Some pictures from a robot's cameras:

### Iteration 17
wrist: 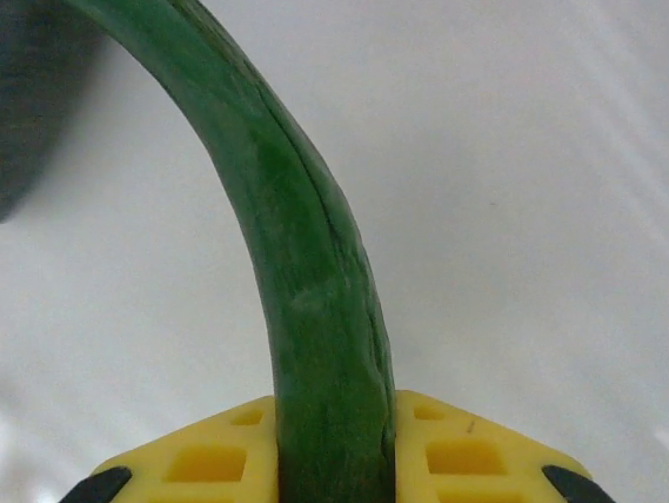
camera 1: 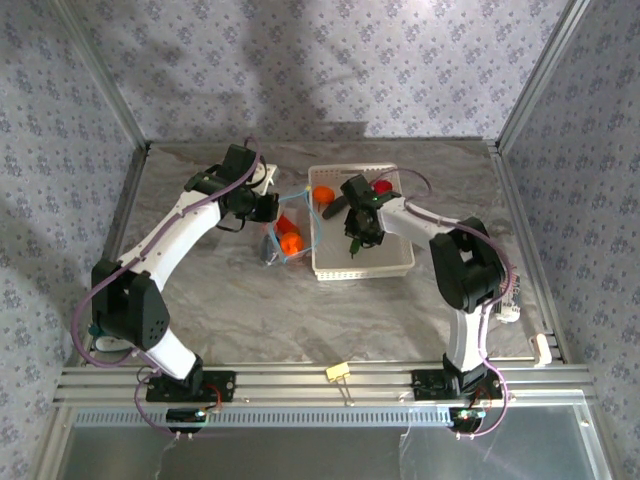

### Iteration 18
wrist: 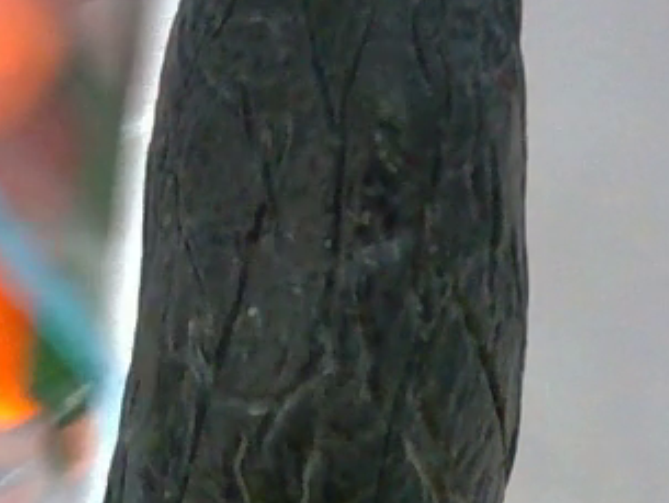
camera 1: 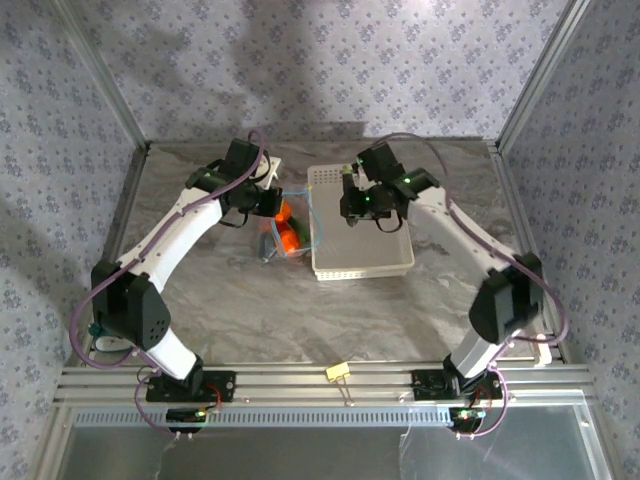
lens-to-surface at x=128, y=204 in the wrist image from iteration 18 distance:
31.6 cm
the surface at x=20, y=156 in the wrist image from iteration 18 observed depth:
33.2 cm
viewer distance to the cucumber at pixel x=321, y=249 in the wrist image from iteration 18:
5.9 cm
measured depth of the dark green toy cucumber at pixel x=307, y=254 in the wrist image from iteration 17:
6.5 cm
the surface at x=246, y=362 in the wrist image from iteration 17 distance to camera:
13.1 cm
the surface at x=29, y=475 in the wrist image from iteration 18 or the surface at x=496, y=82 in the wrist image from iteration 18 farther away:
the surface at x=29, y=475 in the wrist image from iteration 18
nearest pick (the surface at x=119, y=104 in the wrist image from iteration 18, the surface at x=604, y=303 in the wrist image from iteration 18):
the surface at x=604, y=303 in the wrist image from iteration 18
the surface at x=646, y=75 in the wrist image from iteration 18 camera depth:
26.4 cm
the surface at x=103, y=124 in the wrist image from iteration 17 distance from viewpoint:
12.7 cm
